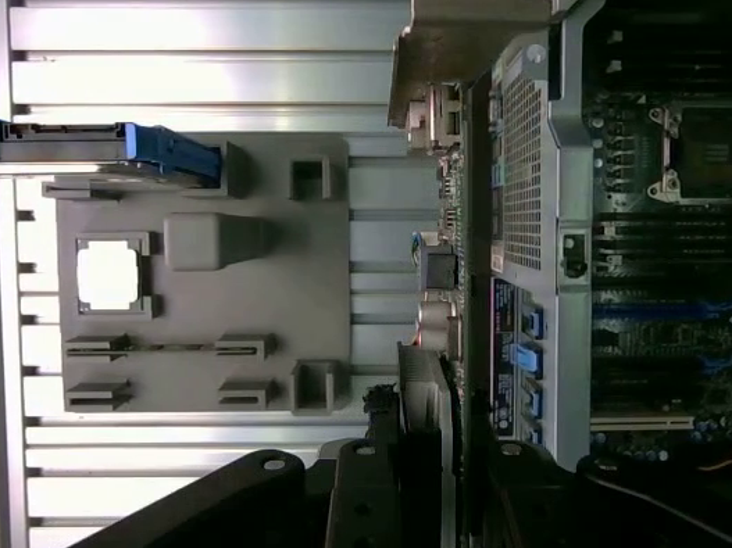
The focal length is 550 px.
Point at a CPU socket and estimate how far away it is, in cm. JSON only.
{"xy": [718, 143], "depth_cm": 39.5}
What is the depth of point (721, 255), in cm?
40.0
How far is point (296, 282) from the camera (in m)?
0.412
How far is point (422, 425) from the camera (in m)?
0.130
